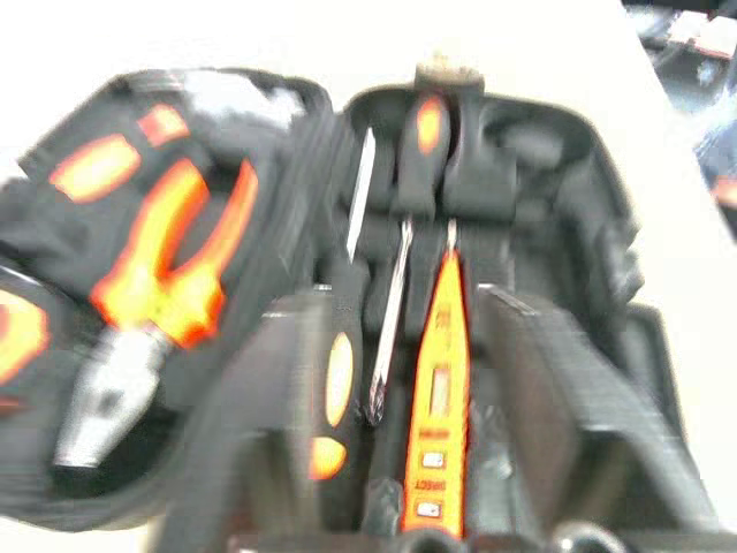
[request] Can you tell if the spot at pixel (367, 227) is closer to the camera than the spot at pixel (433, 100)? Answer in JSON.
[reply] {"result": true}
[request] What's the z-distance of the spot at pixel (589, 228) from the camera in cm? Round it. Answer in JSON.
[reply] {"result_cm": 20}
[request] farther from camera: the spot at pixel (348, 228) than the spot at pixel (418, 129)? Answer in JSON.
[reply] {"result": false}
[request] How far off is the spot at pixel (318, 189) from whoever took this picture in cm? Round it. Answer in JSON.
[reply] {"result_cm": 21}
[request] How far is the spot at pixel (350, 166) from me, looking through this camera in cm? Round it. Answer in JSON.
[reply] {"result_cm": 23}
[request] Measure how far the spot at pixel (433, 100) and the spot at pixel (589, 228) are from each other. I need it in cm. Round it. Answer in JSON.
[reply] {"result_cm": 11}
